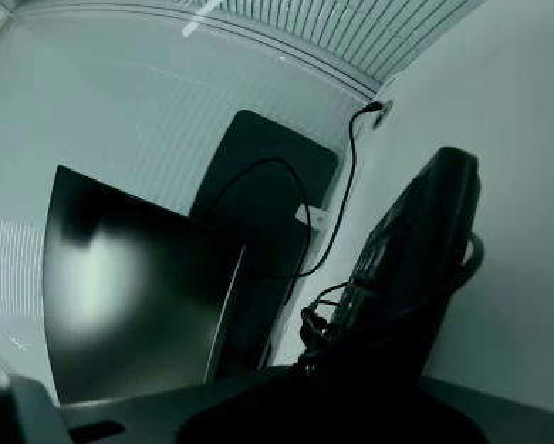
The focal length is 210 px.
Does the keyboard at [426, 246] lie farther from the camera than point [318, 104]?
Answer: No
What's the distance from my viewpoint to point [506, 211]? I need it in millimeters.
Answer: About 81mm
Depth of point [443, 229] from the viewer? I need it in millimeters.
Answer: About 59mm
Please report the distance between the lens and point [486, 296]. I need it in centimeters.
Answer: About 7.4cm
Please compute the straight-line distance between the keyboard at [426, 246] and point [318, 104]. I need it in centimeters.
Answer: About 54.0cm
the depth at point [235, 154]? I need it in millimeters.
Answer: About 439mm
